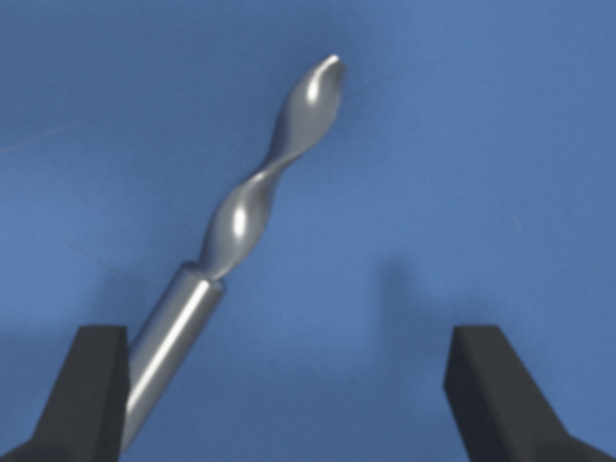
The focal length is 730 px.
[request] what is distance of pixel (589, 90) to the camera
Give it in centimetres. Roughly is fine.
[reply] Looks like 18 centimetres.
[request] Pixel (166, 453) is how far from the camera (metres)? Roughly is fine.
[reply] The camera is 0.17 metres from pixel (166, 453).
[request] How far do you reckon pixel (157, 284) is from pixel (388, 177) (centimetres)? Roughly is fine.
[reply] The distance is about 6 centimetres.
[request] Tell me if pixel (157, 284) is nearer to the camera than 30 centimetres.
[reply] Yes
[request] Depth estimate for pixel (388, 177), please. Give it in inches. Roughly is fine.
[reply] It's roughly 7 inches from the lens.
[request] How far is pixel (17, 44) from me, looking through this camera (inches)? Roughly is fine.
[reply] Its depth is about 5 inches.
